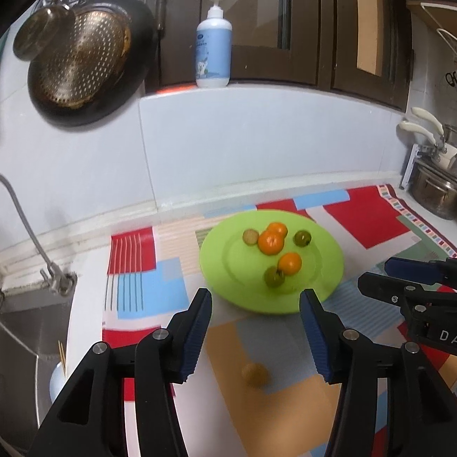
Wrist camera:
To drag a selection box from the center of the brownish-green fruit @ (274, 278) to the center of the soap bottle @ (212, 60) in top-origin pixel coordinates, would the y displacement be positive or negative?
Negative.

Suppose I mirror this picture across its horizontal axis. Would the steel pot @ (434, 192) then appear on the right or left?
Right.

